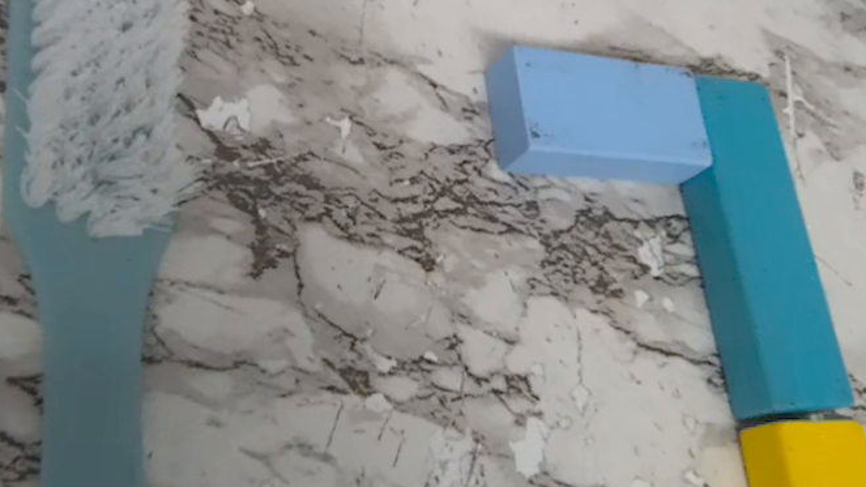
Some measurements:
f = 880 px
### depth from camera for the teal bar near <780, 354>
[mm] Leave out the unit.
228

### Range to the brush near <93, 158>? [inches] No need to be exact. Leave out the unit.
7

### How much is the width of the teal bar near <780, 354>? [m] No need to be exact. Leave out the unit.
0.03

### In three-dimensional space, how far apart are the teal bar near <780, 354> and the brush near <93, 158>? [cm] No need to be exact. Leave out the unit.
18

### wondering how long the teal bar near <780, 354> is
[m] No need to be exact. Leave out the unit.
0.09

